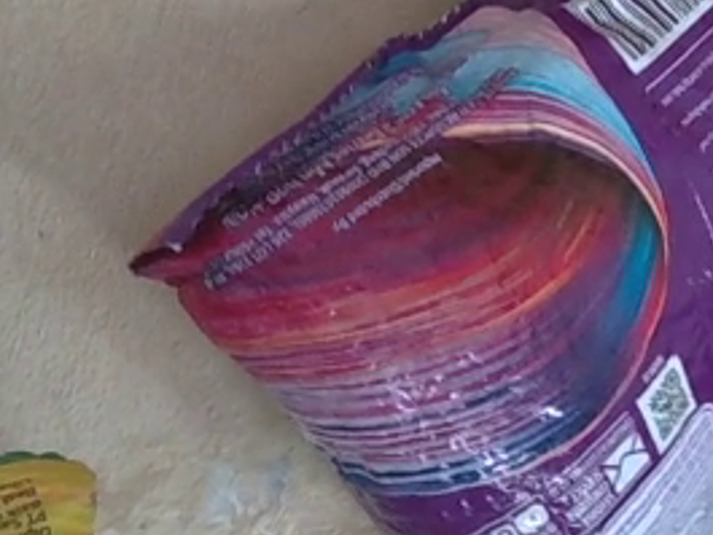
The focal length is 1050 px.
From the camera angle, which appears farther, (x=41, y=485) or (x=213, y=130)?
(x=213, y=130)

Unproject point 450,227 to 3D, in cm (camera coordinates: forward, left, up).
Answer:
(14.0, -1.3, 0.5)

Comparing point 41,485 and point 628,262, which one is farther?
point 628,262

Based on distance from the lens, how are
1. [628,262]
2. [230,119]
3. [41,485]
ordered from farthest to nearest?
[230,119], [628,262], [41,485]

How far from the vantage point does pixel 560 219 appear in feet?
0.479

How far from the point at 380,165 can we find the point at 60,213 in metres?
0.049

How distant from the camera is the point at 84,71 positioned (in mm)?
163

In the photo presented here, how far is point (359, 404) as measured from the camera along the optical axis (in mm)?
142

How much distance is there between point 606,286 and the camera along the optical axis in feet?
0.490

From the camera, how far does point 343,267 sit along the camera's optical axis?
0.136 metres

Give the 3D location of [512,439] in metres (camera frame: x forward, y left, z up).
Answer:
(0.145, -0.022, -0.024)

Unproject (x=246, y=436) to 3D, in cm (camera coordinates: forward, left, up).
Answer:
(16.9, 1.7, -2.7)

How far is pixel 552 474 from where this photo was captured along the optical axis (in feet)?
0.487

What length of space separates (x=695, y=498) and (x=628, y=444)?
0.077 feet

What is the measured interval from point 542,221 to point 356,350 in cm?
3.1

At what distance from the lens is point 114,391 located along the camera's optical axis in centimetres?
16.0

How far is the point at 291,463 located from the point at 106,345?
35 millimetres

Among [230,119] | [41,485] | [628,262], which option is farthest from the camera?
[230,119]

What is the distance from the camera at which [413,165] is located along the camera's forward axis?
0.463 ft

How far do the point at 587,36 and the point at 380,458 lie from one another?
7.2 cm

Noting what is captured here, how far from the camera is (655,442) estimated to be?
0.524ft

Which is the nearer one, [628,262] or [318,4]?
[628,262]
